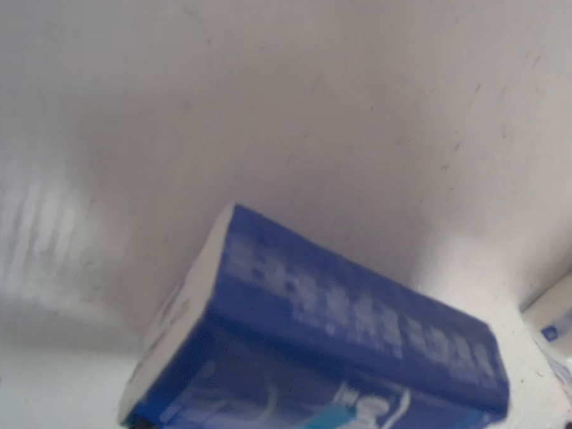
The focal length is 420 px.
1. Say the depth of point (429,330). Answer in centimetres. Just the number.
11
2. Point (557,65) — depth? Answer in centimetres. Just the number.
11
3. From where this photo was taken, how far away is point (267,415)? Answer in centimetres. Just the number.
9
4. what is distance of point (307,107) to the camera
Answer in centimetres. Just the number.
10
5. If you stretched a string from point (298,65) straight to point (182,154), how long would it be? Answer in centimetres. Just the number.
3
6. Judging from the image, how far is point (33,300) from point (557,65)? Answer in centimetres. Just the number.
15
7. distance camera point (33,300)
Answer in centimetres. Just the number.
11
